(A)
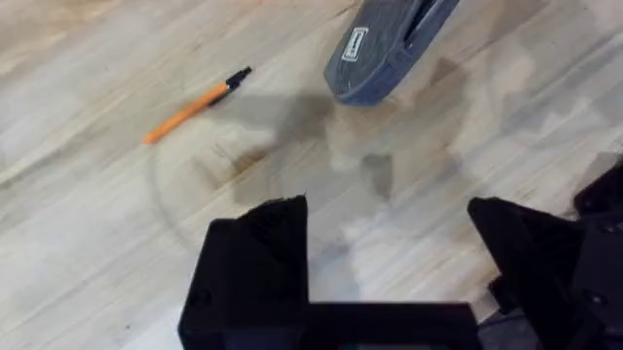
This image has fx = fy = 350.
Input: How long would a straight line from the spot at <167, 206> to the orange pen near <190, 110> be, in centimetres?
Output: 11.5 cm
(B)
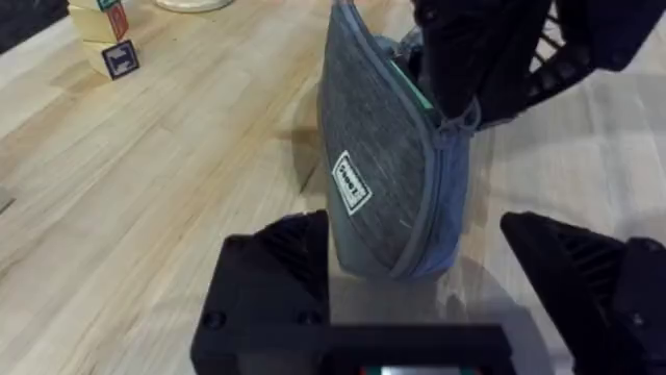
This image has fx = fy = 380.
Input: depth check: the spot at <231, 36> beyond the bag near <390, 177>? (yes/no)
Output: Yes
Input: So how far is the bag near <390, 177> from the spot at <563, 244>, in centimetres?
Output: 8.8 cm
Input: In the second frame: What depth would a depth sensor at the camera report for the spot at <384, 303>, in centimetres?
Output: 23.2 cm
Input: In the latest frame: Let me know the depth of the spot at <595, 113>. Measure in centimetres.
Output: 37.5 cm
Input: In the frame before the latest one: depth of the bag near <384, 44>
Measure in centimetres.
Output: 35.4 cm
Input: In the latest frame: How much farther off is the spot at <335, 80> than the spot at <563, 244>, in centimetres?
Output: 5.5 cm
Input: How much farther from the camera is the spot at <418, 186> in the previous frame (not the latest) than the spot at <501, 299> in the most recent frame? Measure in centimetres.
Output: 21.9 cm
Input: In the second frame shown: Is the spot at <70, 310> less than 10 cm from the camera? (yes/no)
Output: No
